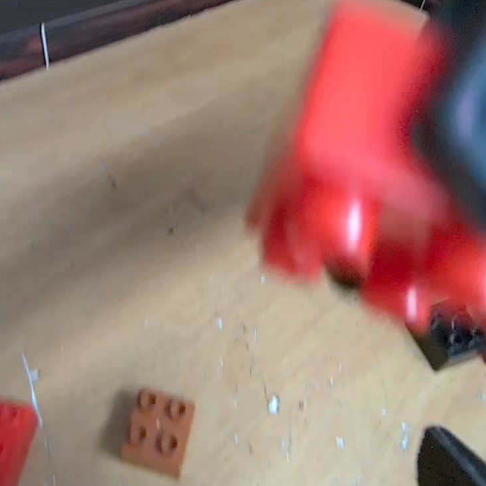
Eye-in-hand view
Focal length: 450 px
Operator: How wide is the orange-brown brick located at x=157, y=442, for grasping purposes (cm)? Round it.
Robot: Approximately 3 cm.
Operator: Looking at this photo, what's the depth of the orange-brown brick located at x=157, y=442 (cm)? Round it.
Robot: Approximately 22 cm.
